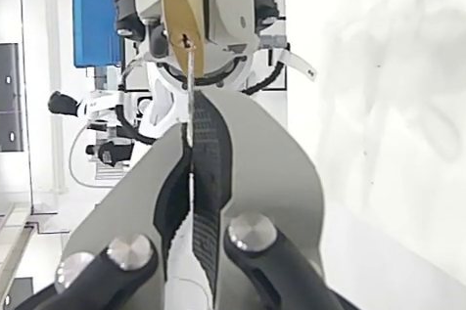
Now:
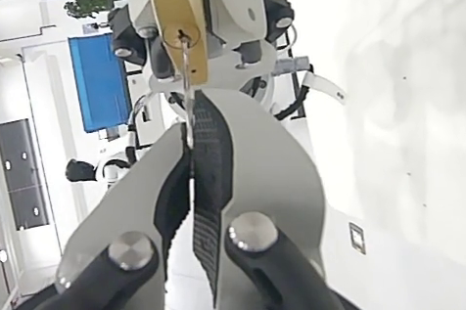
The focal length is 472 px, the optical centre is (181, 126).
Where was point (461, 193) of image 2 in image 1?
[405, 180]
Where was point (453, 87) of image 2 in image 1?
[419, 86]
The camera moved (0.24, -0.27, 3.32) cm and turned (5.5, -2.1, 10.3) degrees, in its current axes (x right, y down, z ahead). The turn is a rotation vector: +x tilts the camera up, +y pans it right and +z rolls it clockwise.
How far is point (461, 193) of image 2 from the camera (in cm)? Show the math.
Match in image 1: (405, 180)
Lens distortion: small
With the camera's turn undone = (405, 180) rotated by (-5.5, 2.1, -10.3) degrees = (440, 184)
Parallax in x = 440 - 461 = -21 px
Pixels from centre = 440 - 181 = 259 px
Depth = (focal length × move right - pixels from centre × move ahead) / parallax = (472 × 0.24 - 259 × 3.32) / (-21) = (113.28 - 859.88) / (-21) = -746.6 / (-21) = 35.6 cm
